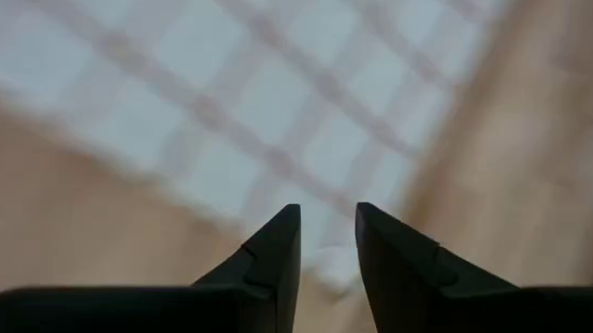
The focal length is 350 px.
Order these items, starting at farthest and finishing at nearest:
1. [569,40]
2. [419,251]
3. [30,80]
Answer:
[569,40]
[30,80]
[419,251]

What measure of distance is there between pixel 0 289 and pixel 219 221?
0.113 metres

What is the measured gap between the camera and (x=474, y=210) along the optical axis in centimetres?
32.7

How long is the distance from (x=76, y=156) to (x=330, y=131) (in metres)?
0.158

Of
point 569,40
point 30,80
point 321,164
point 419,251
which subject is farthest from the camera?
point 569,40

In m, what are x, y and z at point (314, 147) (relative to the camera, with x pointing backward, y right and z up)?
(-0.246, 0.013, 0.013)

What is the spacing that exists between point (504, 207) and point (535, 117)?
105 mm

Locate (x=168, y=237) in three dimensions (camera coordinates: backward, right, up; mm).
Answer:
(-208, -76, -43)

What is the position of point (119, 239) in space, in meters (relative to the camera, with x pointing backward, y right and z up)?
(-0.197, -0.100, -0.041)

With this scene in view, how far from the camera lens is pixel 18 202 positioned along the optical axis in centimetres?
17.7

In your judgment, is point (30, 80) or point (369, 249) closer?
point (369, 249)

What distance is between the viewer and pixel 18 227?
17.7 centimetres

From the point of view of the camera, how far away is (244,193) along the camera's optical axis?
226 mm

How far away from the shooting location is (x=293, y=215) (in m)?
0.096

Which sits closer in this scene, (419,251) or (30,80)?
(419,251)

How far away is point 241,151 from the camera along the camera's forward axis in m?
0.223

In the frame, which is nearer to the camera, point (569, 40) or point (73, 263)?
point (73, 263)

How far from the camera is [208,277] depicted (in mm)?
63

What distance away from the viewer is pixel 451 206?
1.029 feet

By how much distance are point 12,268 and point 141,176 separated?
7.5cm

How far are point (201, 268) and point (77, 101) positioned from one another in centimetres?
11.8

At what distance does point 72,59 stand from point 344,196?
0.189 m

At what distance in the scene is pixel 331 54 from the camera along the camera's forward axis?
0.249 meters
